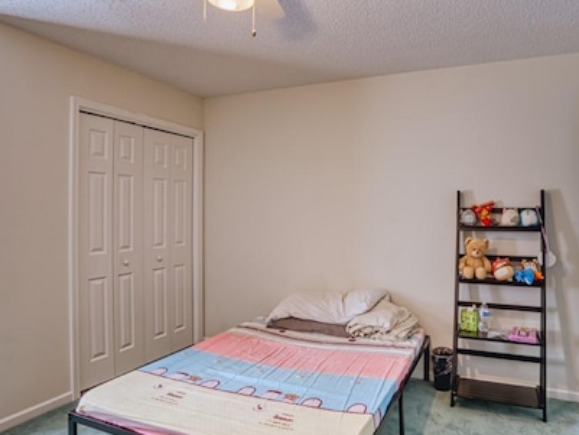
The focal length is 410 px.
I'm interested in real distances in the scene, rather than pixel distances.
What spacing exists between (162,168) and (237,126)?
790 millimetres

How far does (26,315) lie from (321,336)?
1893 millimetres

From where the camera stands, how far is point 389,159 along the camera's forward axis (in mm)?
3288

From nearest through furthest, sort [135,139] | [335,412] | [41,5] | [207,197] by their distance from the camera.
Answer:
[335,412], [41,5], [135,139], [207,197]

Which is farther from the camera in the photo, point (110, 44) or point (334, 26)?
point (110, 44)

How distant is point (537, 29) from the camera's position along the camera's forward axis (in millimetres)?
2330

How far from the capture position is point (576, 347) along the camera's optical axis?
2680mm

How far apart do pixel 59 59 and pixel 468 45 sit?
2.74m

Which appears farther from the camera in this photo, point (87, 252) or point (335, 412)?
point (87, 252)

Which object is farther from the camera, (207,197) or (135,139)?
(207,197)

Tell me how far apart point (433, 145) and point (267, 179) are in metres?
1.52

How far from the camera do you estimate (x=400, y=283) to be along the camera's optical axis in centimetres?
325

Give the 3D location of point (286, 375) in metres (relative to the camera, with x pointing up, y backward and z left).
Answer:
(-0.87, -2.31, 0.00)

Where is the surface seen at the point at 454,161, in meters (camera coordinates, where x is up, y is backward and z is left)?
(0.43, -3.05, -1.27)

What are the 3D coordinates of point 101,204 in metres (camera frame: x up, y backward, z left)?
(0.10, -3.23, 1.37)

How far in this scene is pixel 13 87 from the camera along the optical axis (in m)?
2.70

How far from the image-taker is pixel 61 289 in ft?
9.77

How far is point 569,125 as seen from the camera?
2680 millimetres

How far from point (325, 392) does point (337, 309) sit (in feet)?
3.84

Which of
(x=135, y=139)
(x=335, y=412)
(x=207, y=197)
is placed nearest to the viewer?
(x=335, y=412)

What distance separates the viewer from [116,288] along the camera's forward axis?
11.0ft

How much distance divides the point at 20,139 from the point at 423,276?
290 centimetres

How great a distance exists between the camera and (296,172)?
3695 millimetres
